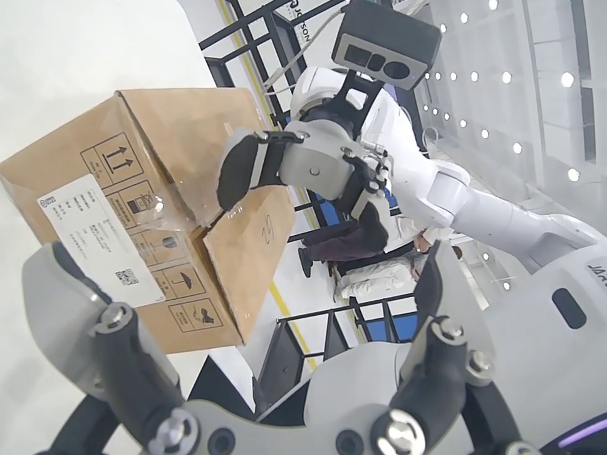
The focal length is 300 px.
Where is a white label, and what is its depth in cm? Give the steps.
Position in the image: (77, 209)
Edge pixels: (63, 186), (136, 306)
Size in the image = √((136 - 63)² + (306 - 186)²) = 140 px
Physical size ≈ 12.6 cm
Distance = focal length × physical size / size in the image = 300 × 12.6 / 140 = 27.0 cm
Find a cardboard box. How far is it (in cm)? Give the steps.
Position in the image: (122, 182)
Edge pixels: (104, 102), (248, 338)
Size in the image = √((248 - 104)² + (338 - 102)²) = 276 px
Physical size ≈ 23.2 cm
Distance = focal length × physical size / size in the image = 300 × 23.2 / 276 = 25.2 cm
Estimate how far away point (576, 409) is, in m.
0.314
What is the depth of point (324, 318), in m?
2.799
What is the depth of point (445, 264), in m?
0.109
